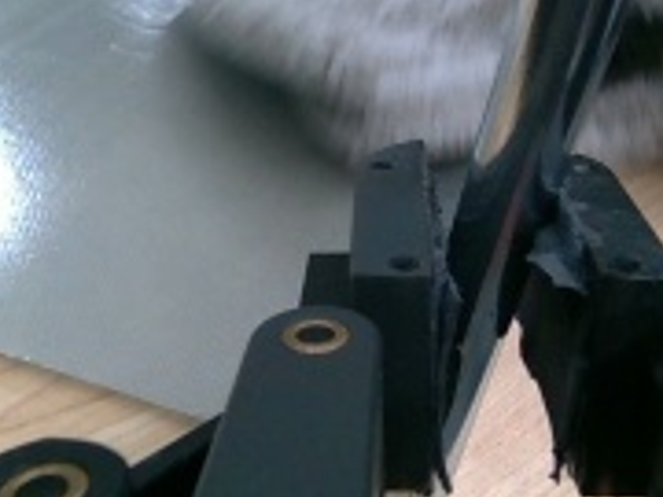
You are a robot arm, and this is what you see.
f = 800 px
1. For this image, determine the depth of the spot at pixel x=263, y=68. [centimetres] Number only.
26.7
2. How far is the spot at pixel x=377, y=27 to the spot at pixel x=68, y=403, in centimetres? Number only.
15.0
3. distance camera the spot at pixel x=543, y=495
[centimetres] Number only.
17.3
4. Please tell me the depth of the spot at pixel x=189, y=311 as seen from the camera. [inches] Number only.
7.9
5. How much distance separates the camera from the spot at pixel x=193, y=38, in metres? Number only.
0.308
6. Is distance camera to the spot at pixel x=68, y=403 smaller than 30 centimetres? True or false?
True.
